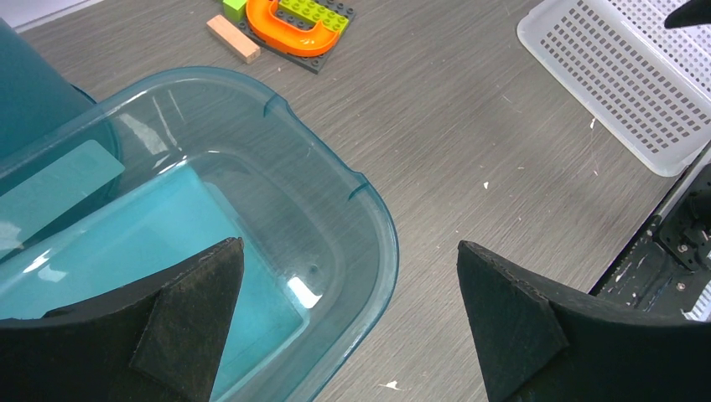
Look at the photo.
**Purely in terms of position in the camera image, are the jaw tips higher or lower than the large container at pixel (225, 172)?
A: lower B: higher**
A: lower

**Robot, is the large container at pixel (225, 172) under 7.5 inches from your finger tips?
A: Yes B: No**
B: No

